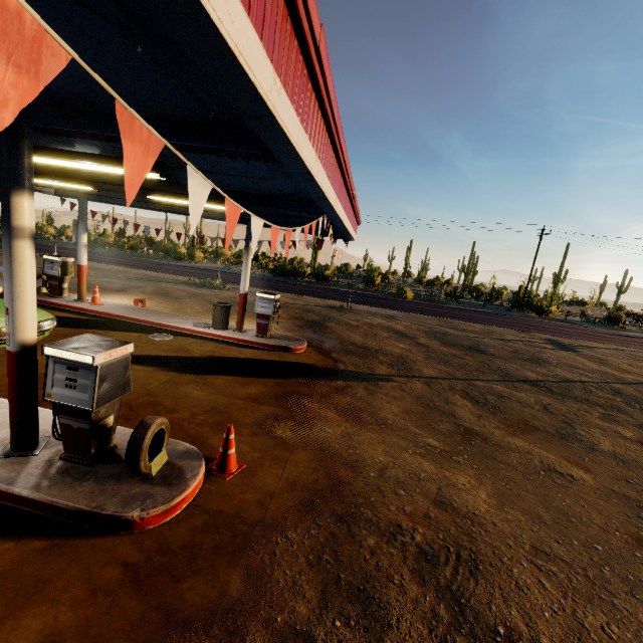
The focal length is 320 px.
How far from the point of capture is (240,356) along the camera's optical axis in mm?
9516

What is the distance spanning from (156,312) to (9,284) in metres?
8.90

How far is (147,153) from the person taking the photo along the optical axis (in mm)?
1464

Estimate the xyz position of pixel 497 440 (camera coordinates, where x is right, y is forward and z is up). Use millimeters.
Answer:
(3700, 6746, -2498)

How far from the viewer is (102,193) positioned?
1116cm

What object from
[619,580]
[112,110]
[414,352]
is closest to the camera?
[112,110]

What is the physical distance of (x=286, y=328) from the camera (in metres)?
13.7

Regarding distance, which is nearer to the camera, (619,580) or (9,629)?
(9,629)

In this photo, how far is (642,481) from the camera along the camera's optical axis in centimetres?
598

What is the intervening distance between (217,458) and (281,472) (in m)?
0.97

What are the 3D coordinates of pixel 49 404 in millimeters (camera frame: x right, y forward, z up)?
(-4742, 5609, -1446)

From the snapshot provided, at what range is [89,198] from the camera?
1384 cm

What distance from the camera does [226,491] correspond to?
428cm

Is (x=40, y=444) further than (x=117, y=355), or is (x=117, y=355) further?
(x=40, y=444)

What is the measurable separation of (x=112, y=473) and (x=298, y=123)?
4.48 m

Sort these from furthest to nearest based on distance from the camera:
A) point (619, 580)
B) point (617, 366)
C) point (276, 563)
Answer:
point (617, 366)
point (619, 580)
point (276, 563)

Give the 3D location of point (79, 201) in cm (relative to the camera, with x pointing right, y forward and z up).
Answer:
(-854, 1136, 424)

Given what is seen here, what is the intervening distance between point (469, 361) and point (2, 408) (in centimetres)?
1301

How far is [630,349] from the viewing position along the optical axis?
19.3m

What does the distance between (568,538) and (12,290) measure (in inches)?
303

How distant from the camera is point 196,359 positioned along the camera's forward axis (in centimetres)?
874

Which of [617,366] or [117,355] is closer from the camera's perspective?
[117,355]

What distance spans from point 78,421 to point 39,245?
3700 centimetres
